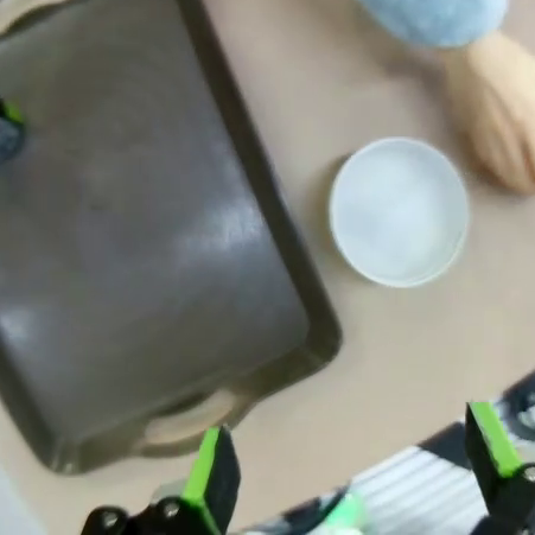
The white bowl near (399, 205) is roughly 10.9cm across.
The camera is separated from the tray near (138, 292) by 30.9cm.
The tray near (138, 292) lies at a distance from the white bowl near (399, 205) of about 21.5cm.
